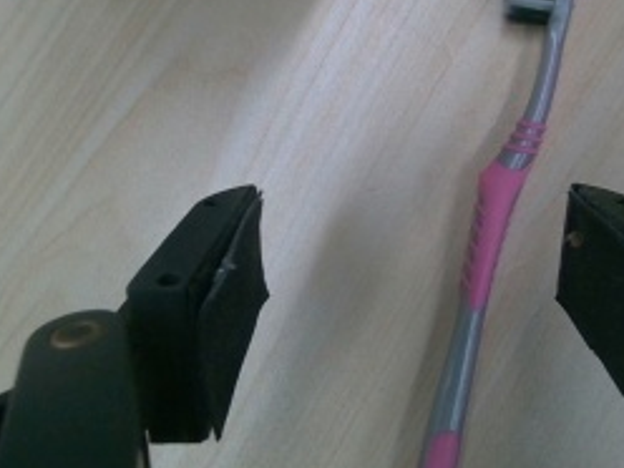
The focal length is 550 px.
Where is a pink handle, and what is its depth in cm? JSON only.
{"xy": [501, 182], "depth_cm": 14.0}
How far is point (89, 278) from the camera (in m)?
0.15
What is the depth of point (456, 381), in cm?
14.0
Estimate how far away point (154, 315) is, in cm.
6.8
